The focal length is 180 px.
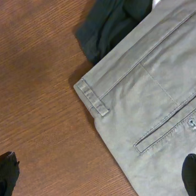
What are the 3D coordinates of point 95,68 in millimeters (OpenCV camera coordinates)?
(-3, -36, 216)

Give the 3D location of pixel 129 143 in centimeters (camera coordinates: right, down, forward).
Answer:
(3.8, 5.5, 21.2)

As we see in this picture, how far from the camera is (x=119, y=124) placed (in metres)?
0.212

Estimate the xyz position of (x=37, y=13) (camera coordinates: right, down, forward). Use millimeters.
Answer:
(-80, -112, 234)

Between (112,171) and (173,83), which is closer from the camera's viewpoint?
(173,83)

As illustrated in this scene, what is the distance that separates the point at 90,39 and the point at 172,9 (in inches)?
4.07

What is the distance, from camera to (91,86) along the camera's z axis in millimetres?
215

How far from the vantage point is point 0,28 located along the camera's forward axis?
23.4cm

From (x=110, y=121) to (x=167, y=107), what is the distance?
0.068 metres

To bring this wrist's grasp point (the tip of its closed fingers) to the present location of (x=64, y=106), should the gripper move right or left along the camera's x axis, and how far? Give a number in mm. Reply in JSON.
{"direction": "left", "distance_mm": 45}

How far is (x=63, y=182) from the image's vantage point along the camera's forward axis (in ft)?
0.764

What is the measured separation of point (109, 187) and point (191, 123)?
5.19 inches

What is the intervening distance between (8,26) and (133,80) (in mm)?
179

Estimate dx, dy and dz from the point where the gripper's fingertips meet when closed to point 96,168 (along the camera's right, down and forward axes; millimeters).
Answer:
(-3, 58, 137)

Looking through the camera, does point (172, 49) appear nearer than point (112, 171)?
Yes

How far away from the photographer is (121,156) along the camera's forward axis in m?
0.215

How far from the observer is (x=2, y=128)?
0.234 m

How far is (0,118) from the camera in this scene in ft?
0.767

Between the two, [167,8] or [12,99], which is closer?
[167,8]

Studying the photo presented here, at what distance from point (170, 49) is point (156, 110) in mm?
72

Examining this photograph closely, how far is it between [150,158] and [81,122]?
0.096m

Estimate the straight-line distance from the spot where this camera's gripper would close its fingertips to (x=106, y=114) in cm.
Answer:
11.9

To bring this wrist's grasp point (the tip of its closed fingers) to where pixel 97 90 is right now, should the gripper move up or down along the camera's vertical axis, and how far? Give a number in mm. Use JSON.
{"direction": "up", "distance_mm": 43}

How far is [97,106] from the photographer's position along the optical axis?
0.213 meters

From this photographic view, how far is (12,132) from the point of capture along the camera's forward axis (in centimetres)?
23.4
